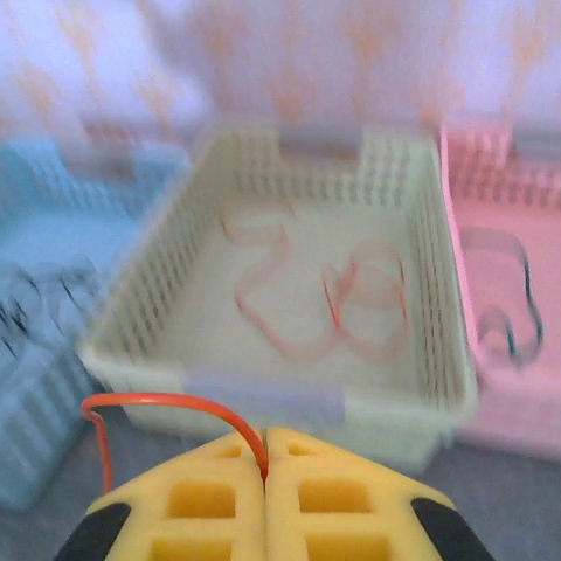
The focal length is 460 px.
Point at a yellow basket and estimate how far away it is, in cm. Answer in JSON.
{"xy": [171, 332], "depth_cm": 35.5}
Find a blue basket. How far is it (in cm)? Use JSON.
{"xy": [18, 207], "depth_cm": 46.3}
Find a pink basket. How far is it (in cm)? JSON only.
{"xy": [542, 224], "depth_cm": 44.4}
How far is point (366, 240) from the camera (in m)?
0.434
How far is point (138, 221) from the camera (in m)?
0.457
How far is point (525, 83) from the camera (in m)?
0.424
